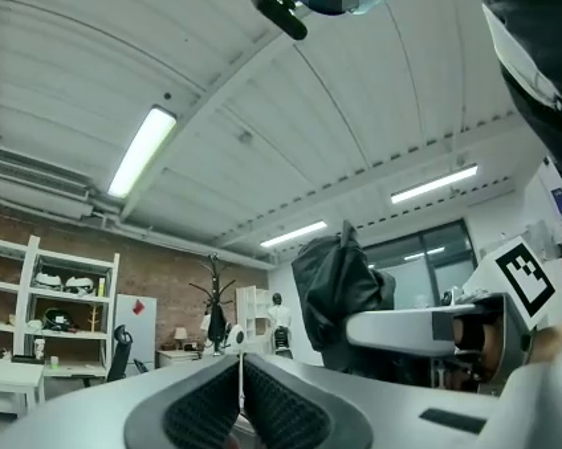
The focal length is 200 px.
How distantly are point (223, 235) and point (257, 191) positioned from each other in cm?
149.9

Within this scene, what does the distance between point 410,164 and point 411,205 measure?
1.664 m

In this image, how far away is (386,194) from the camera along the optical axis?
3263 mm

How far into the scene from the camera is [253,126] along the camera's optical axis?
6.140 ft

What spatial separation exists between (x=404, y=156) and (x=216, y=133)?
2.259 m

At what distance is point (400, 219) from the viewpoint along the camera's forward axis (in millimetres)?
4103

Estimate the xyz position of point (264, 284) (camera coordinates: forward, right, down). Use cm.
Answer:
(504.1, -40.6, 155.1)

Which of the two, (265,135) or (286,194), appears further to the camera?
(286,194)

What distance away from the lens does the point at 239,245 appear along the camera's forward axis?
4.433 m

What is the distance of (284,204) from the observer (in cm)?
321.8

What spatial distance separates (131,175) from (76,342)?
2294mm

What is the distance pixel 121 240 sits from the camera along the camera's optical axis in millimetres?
2518

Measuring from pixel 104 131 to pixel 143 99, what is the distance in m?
0.577

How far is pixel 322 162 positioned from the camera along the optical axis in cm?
246.2

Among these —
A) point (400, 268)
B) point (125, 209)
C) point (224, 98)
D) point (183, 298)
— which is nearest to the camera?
point (224, 98)

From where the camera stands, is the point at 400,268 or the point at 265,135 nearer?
the point at 265,135

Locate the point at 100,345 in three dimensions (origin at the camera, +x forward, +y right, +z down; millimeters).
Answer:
(1663, -2347, 1555)

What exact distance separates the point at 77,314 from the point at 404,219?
5.896 meters

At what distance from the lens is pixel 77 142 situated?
1.387m

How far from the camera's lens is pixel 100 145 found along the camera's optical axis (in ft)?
5.032

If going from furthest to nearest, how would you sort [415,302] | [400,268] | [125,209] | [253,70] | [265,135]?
[400,268] → [415,302] → [125,209] → [265,135] → [253,70]

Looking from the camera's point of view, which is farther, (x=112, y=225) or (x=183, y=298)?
(x=183, y=298)

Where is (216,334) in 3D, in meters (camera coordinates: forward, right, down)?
(1.249, -0.446, 0.793)
